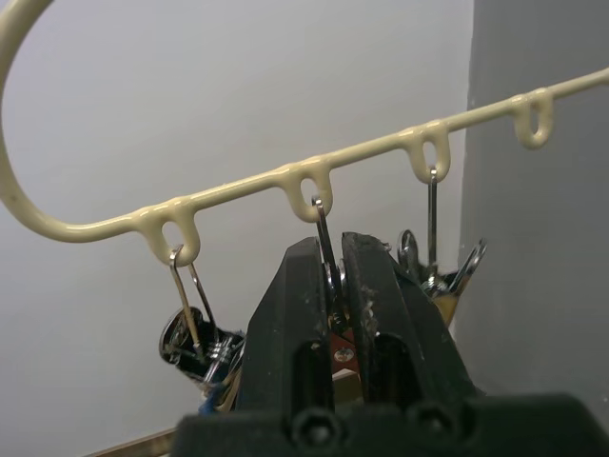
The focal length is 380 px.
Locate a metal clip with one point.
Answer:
[324, 243]

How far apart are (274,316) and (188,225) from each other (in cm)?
5.3

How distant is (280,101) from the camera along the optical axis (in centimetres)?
64.3

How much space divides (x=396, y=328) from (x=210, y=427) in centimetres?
3.4

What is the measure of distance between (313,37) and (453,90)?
28.9 centimetres

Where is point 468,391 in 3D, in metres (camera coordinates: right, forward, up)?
(0.027, 0.061, -0.027)

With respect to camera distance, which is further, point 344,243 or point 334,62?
point 334,62

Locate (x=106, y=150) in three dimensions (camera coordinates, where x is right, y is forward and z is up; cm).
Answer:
(-32.4, 60.5, 12.5)

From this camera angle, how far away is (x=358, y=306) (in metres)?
0.07

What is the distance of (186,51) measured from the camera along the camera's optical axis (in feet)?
1.90

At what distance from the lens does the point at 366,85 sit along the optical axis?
66.7 centimetres

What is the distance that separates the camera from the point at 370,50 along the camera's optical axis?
646 millimetres

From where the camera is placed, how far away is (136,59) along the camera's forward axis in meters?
0.57

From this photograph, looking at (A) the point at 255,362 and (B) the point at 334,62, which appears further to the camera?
(B) the point at 334,62

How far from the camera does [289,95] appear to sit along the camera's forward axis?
64.3cm

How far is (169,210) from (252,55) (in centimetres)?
56.7

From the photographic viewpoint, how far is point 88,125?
58.4 centimetres
